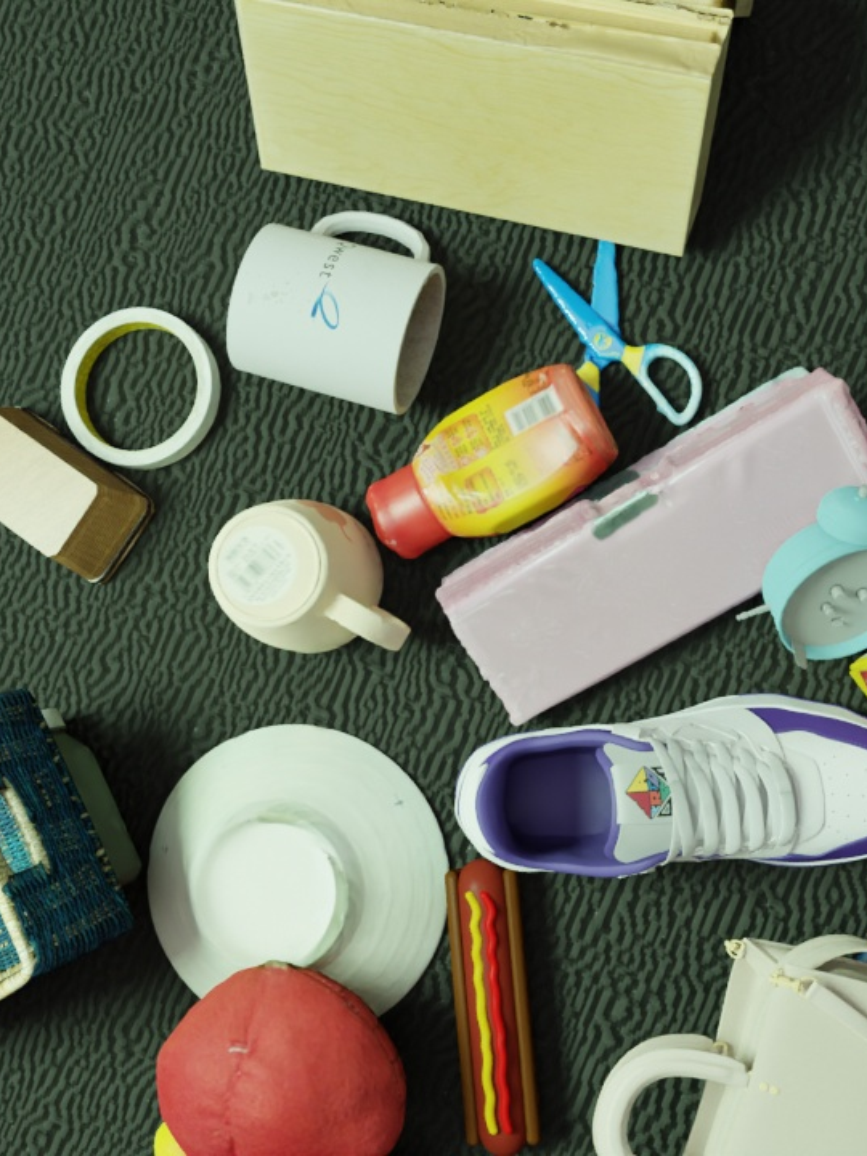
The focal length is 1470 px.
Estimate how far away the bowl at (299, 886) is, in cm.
80.9
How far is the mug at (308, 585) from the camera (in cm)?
79.3
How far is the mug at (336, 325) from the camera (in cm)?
82.0
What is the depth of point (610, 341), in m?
0.801
